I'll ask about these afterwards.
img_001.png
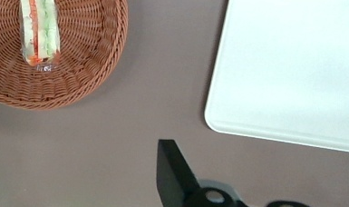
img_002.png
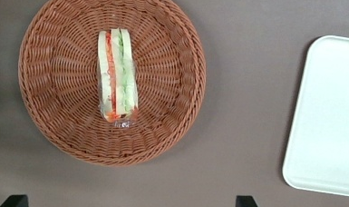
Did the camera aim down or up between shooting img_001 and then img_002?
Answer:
up
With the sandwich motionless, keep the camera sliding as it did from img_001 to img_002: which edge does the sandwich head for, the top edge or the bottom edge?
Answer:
the bottom edge
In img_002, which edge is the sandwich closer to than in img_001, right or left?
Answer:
right
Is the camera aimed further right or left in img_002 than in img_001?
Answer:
left
